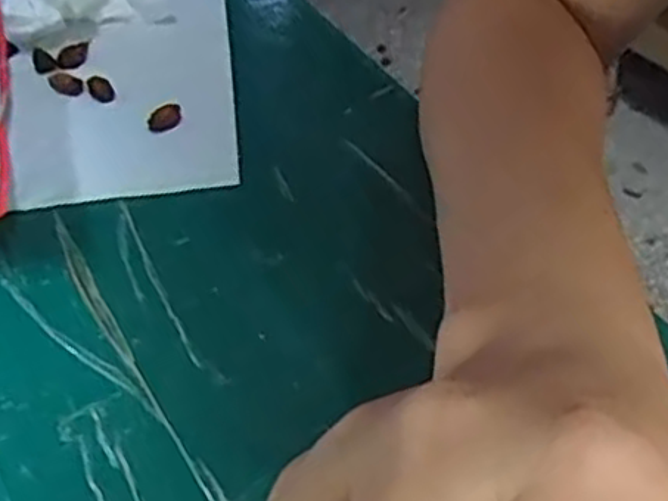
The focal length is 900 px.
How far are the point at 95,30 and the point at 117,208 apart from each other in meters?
0.120

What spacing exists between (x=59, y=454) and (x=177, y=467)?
33mm

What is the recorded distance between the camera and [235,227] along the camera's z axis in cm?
31.2

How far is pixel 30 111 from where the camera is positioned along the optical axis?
0.366 m

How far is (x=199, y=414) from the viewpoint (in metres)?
0.258

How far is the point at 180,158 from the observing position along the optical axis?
339 millimetres

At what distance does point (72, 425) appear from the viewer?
257mm

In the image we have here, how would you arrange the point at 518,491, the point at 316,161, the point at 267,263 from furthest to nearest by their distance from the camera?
1. the point at 316,161
2. the point at 267,263
3. the point at 518,491

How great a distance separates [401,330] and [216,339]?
5.6cm

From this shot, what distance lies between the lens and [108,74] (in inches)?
14.69

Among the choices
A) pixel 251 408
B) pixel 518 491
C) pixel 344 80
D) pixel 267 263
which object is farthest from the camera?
pixel 344 80

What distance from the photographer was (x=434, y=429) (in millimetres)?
111

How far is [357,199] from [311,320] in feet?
0.187

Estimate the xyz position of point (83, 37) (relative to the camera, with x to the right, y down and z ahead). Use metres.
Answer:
(-0.105, -0.090, 0.403)

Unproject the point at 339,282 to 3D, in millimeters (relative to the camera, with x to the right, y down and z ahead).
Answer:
(2, 11, 291)

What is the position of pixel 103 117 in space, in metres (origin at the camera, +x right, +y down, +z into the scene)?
(-0.087, -0.050, 0.360)

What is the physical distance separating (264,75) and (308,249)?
10.4cm

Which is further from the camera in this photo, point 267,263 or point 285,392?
point 267,263

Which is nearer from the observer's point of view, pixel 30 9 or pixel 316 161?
pixel 316 161

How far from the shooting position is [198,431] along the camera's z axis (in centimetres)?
25.3

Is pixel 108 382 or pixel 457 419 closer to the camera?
pixel 457 419

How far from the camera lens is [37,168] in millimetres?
338
